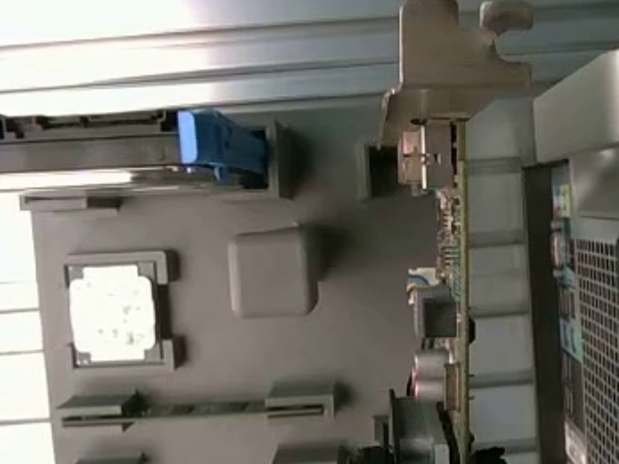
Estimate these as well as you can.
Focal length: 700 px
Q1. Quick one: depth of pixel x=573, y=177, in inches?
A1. 12.7 in or so.

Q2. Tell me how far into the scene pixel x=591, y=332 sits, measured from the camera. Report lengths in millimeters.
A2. It's 304 mm away.

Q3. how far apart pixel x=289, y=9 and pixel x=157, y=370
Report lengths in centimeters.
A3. Straight line: 20.7 cm.

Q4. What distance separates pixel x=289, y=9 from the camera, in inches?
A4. Estimated at 15.4 in.

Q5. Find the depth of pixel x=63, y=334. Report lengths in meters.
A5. 0.400 m from the camera.

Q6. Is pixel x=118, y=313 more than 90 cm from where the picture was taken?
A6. no

